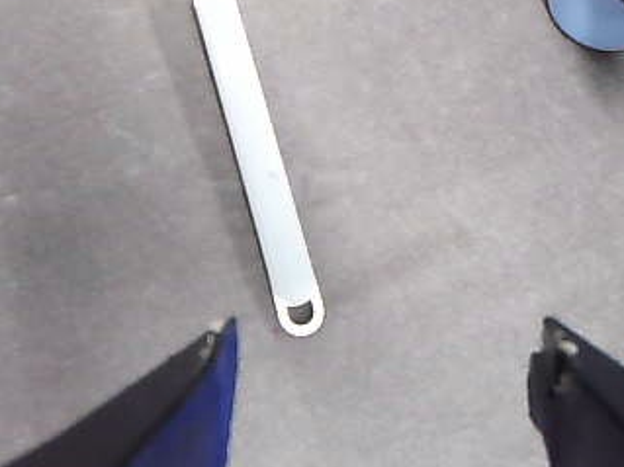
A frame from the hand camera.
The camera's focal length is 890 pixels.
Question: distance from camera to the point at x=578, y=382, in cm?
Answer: 11

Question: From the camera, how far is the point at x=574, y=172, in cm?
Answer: 43

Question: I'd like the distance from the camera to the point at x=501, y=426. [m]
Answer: 0.38

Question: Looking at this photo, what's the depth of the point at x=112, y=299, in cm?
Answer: 37

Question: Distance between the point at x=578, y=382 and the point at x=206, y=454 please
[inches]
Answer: 2

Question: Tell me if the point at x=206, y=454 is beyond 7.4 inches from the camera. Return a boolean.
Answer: False

